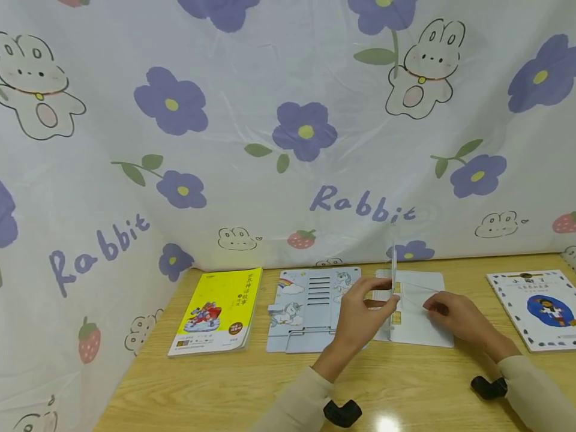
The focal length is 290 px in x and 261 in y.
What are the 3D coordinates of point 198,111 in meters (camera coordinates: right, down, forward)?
(-0.150, -0.197, 0.533)

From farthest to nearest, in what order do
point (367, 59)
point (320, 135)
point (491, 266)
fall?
point (491, 266) > point (320, 135) > point (367, 59)

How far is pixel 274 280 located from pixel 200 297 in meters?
0.182

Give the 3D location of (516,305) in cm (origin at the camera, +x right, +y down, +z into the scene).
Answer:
(48.4, 21.3, 55.9)

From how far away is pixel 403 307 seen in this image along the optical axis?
622mm

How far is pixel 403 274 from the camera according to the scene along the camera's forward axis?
0.695 m

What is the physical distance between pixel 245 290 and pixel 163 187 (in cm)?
32.4

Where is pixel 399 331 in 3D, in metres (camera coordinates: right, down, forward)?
(0.232, 0.268, 0.585)

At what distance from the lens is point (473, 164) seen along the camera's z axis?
0.522 metres

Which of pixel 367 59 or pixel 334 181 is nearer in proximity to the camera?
pixel 367 59

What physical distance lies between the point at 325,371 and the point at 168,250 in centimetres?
52.5

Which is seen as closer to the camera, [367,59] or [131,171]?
[367,59]

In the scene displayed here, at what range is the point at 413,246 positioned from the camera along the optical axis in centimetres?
69.2

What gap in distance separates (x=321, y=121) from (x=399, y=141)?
0.491ft

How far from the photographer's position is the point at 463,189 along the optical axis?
1.839 ft

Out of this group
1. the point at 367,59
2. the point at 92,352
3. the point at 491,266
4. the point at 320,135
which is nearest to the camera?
the point at 367,59

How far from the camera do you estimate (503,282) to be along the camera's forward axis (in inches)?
24.04

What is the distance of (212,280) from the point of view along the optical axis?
81.5 cm

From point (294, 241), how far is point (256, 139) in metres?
0.296

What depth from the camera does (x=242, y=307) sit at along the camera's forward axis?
2.342ft

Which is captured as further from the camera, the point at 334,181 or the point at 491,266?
the point at 491,266

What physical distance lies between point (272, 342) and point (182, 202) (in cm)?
38.8

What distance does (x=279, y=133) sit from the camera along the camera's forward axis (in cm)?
53.0
